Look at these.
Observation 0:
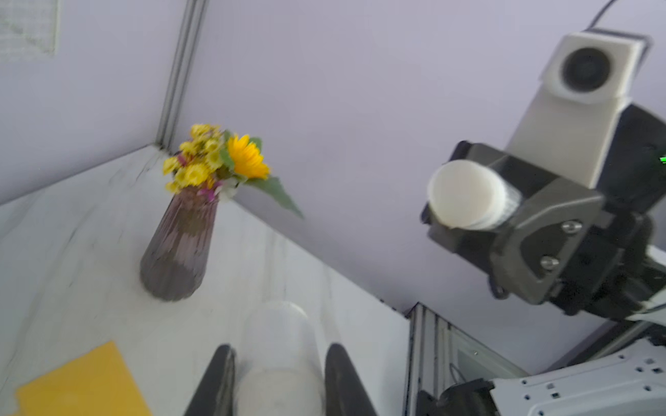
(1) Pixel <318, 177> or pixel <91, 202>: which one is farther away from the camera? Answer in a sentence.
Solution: Of pixel <318, 177> and pixel <91, 202>, the more remote from the camera is pixel <318, 177>.
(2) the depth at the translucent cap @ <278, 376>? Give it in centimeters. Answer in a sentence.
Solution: The camera is separated from the translucent cap @ <278, 376> by 8.4 cm.
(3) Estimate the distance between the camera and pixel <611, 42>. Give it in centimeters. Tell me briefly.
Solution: The camera is separated from pixel <611, 42> by 19.1 cm.
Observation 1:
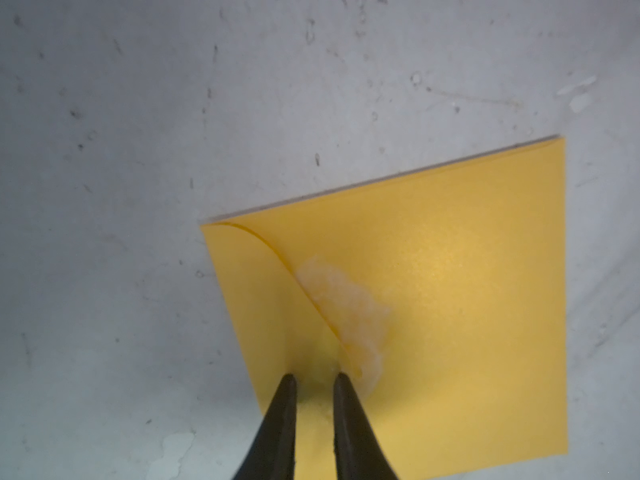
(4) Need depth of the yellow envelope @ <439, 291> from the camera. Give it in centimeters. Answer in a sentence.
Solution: Along the camera's viewing axis, the yellow envelope @ <439, 291> is 9.0 cm out.
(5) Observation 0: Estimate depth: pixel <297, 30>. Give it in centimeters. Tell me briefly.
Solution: Pixel <297, 30> has a depth from the camera of 66.4 cm.
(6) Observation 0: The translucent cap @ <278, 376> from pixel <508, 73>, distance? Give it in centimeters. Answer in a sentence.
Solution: distance from the translucent cap @ <278, 376> to pixel <508, 73> is roughly 65.7 cm
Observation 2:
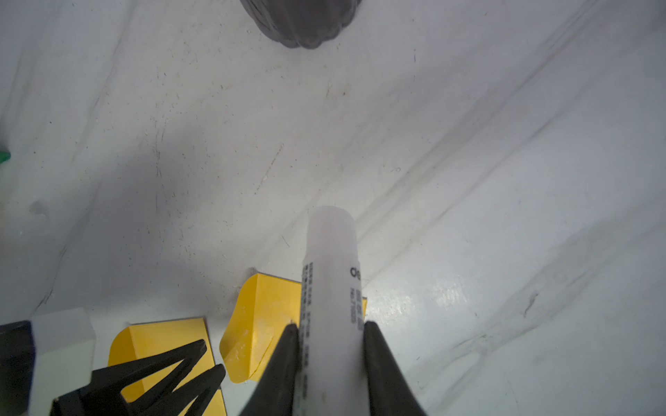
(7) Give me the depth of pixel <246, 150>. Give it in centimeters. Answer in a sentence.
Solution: From the viewpoint of this photo, pixel <246, 150> is 23.1 cm away.
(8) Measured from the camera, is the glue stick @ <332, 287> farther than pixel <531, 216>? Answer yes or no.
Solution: No.
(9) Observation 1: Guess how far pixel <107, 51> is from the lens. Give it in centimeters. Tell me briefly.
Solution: In camera coordinates, pixel <107, 51> has a depth of 7.3 cm.
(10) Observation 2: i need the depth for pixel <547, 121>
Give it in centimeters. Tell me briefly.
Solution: The range from the camera to pixel <547, 121> is 17.3 cm.
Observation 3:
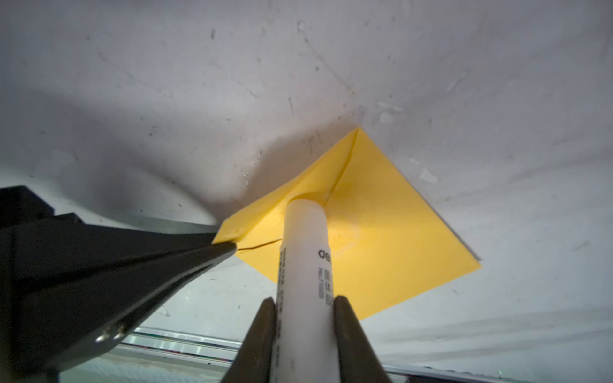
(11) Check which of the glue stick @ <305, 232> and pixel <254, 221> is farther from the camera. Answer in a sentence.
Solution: Out of the glue stick @ <305, 232> and pixel <254, 221>, the one further from the camera is pixel <254, 221>.
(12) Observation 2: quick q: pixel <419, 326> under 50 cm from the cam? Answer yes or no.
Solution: Yes.
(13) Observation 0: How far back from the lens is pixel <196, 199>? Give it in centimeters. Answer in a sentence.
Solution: Relative to the camera, pixel <196, 199> sits at a depth of 44.1 cm.
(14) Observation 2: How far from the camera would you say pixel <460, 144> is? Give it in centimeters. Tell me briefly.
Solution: The depth of pixel <460, 144> is 18.8 cm.
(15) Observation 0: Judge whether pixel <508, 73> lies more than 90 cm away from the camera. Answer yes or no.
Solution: No.
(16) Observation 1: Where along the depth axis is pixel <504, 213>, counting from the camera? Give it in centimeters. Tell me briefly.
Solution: The distance from the camera to pixel <504, 213> is 8.4 cm.
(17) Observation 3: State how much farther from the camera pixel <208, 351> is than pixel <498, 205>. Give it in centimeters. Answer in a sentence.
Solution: Pixel <208, 351> sits deeper in the scene than pixel <498, 205>, by 12.3 cm.
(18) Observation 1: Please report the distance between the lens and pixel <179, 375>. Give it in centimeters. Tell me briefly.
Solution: The image puts pixel <179, 375> at a depth of 9.7 cm.
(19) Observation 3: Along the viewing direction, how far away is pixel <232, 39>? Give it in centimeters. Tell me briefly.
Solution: The depth of pixel <232, 39> is 8.3 cm.
